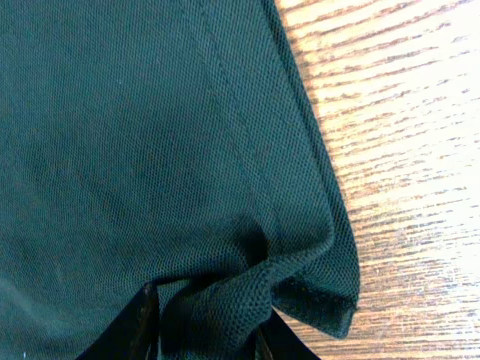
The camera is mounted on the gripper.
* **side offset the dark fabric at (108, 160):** 31 millimetres left
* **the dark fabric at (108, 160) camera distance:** 107 millimetres
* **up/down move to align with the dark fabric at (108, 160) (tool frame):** 32 millimetres up
